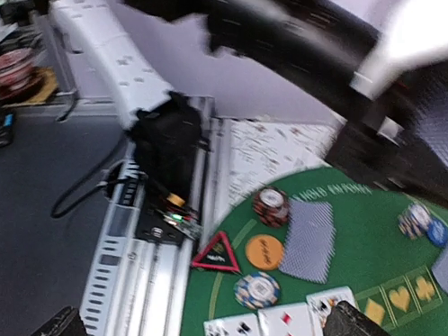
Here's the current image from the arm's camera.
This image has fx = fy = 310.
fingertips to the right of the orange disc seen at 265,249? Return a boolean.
False

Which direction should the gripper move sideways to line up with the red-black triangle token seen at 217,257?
Right.

